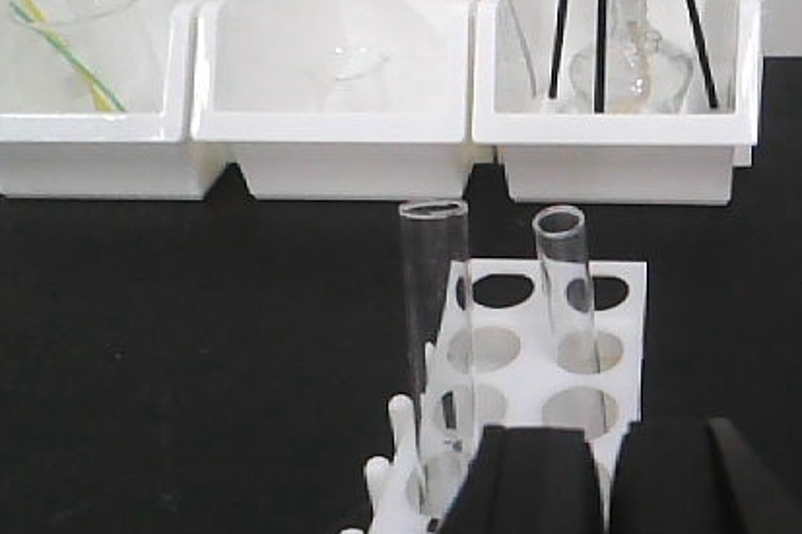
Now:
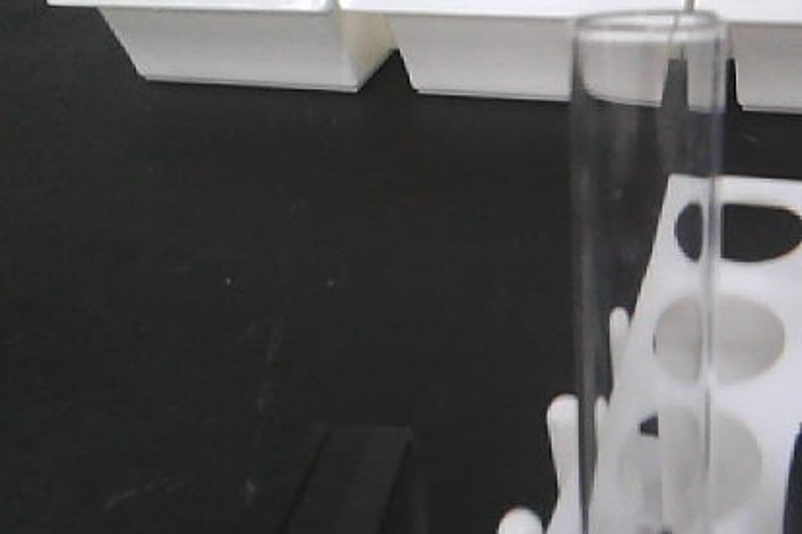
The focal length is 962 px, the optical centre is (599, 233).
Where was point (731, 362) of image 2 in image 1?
[489, 360]
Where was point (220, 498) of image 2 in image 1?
[144, 508]
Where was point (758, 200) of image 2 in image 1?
[508, 271]
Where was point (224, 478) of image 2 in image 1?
[144, 495]
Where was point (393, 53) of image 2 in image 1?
[230, 166]
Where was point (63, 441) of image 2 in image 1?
[6, 485]
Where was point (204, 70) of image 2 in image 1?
[64, 189]
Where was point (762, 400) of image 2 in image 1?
[507, 377]
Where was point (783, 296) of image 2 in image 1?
[519, 323]
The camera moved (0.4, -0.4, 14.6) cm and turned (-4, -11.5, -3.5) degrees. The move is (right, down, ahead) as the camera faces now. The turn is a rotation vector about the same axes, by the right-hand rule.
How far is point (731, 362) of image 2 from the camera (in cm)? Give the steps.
Same point in image 1: (489, 360)
Lens distortion: small
With the camera's turn undone = (489, 360) rotated by (4, 11.5, 3.5) degrees = (677, 291)
Disparity in y = 291 - 362 = -71 px
Pixels from centre = 291 - 233 = 58 px
Depth = (focal length * move down - pixels from centre * move ahead) / disparity = (962 * (-0.4) - 58 * 14.6) / (-71) = (-384.8 - 846.8) / (-71) = -1231.6 / (-71) = 17.3 cm
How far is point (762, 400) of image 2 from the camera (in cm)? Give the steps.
Same point in image 1: (507, 377)
Lens distortion: small
With the camera's turn undone = (507, 377) rotated by (4, 11.5, 3.5) degrees = (694, 309)
Disparity in y = 309 - 400 = -91 px
Pixels from centre = 309 - 233 = 76 px
Depth = (focal length * move down - pixels from centre * move ahead) / disparity = (962 * (-0.4) - 76 * 14.6) / (-91) = (-384.8 - 1109.6) / (-91) = -1494.4 / (-91) = 16.4 cm
